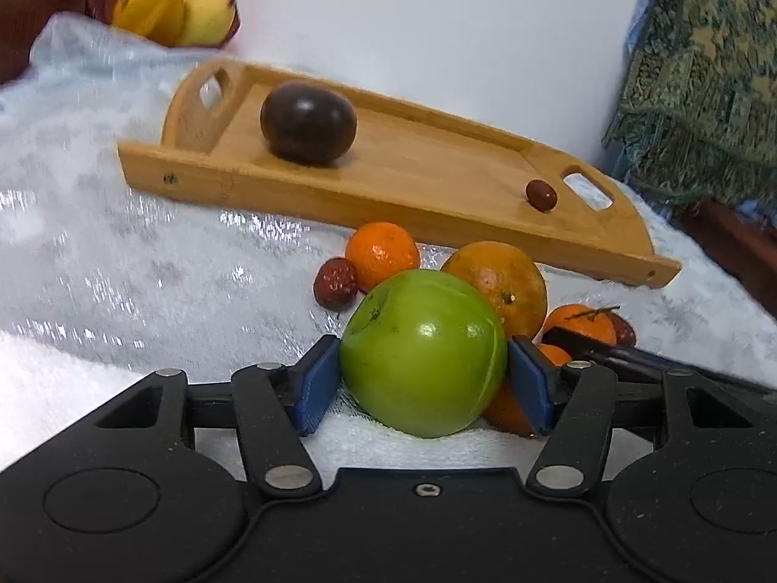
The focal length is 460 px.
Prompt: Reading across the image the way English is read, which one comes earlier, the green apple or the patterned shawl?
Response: the green apple

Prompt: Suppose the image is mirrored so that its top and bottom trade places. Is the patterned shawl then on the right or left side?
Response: right

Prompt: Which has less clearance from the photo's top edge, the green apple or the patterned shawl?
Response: the patterned shawl

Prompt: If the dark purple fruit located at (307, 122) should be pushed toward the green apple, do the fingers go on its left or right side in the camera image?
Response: left

